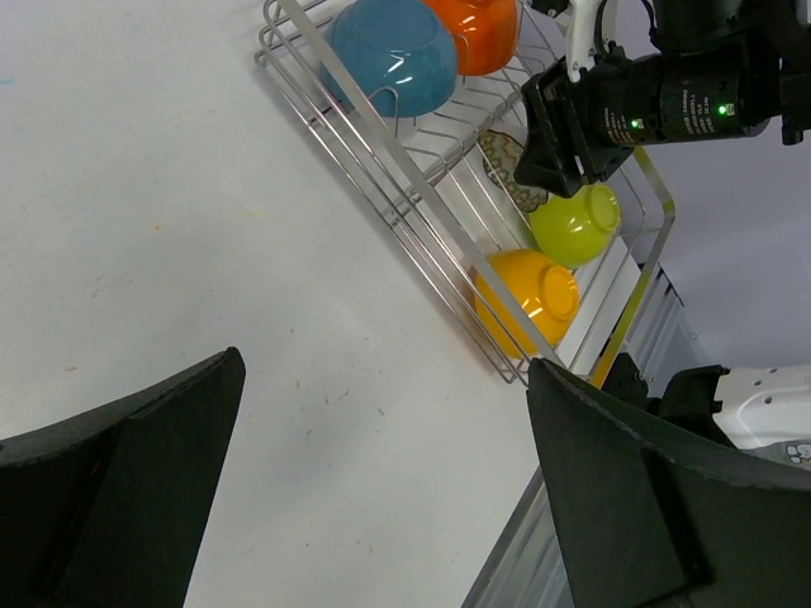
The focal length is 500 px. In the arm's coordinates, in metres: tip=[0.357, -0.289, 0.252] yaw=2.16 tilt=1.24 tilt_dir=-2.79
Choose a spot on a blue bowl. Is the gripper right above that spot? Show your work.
Blue bowl: pixel (393, 44)
Going straight down, the gripper lands at: (195, 411)
Error right in the image ≈ 0.082 m
Error up in the image ≈ 0.270 m
Image right, in the arm's axes = (cos(yaw), sin(yaw)) = (cos(2.16), sin(2.16)) = (-0.556, 0.831)
Image up, in the arm's axes = (-sin(yaw), cos(yaw)) = (-0.831, -0.556)
Move = error right × image right + error up × image up = 0.082 × (-0.556, 0.831) + 0.270 × (-0.831, -0.556) = (-0.270, -0.082) m
New position = tip + move = (0.357, -0.289) + (-0.270, -0.082) = (0.087, -0.371) m
Length of the move = √((-0.270)² + (-0.082)²) = 0.282 m
Lined up (within 0.02 m)? 0.282 ≥ 0.02, so no
